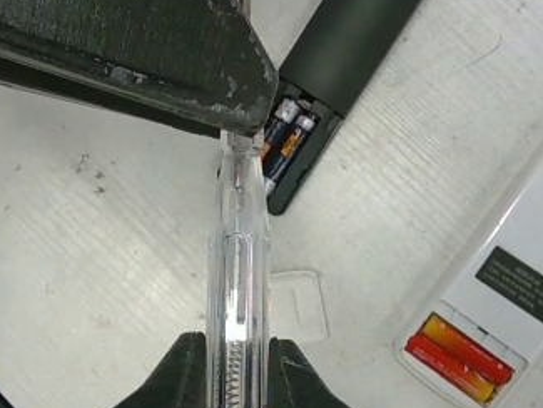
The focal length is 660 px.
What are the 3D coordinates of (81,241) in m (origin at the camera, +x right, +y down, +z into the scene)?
(-0.097, 0.019, 0.331)

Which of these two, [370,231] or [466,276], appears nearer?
[466,276]

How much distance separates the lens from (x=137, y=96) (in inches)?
5.00

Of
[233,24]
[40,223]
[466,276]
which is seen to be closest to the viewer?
[233,24]

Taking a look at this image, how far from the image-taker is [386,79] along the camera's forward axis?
0.32 m

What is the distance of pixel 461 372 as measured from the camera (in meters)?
0.29

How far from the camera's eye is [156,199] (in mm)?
328

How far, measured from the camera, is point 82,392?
326mm

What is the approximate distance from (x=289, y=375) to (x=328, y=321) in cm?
20.3

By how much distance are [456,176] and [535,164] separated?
0.114 ft

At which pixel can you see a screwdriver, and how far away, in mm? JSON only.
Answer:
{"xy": [238, 261], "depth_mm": 138}

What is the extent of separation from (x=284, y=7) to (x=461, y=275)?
0.15 metres

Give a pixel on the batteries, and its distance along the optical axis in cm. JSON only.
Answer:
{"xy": [288, 137], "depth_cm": 31.0}

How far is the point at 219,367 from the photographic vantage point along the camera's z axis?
5.19 inches

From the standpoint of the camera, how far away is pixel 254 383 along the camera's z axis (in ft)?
0.43

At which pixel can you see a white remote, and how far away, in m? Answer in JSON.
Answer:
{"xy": [537, 261], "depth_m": 0.287}

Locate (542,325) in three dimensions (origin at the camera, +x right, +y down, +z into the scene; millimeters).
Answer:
(117, 53, 285)

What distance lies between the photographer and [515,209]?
0.950 ft

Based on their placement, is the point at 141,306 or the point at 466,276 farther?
the point at 141,306

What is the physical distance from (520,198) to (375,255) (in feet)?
0.23
